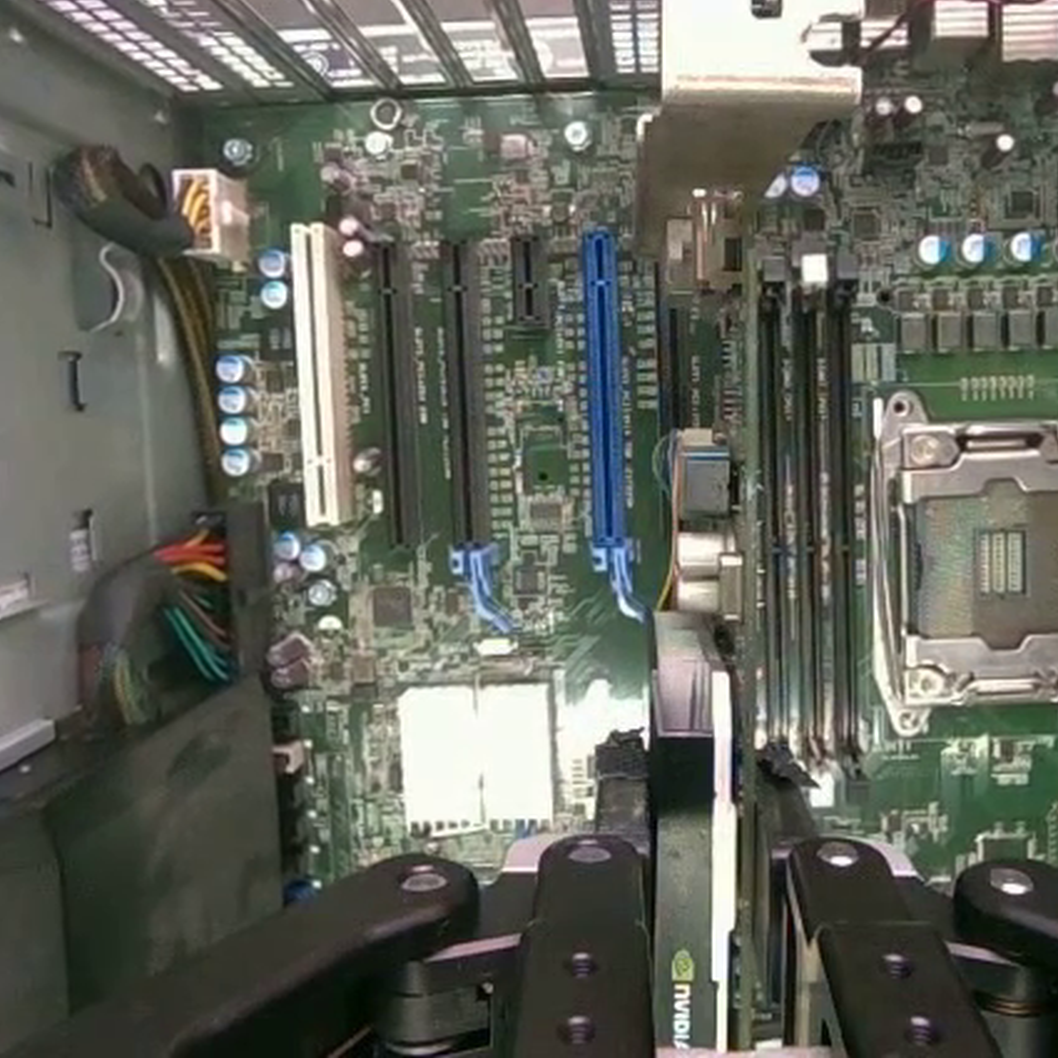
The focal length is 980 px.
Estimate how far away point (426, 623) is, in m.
0.29
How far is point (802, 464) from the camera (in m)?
0.29
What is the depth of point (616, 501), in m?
0.29
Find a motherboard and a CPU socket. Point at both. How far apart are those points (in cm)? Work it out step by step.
Motherboard: pixel (1019, 623), depth ≈ 29.0 cm
CPU socket: pixel (997, 521), depth ≈ 28.8 cm
Gap across the image ≈ 3.1 cm
Depth gap = 29.0 − 28.8 = 0.2 cm
Straight-line distance = √(gap across the image² + depth gap²) = √(3.1² + 0.2²) = 3.1 cm
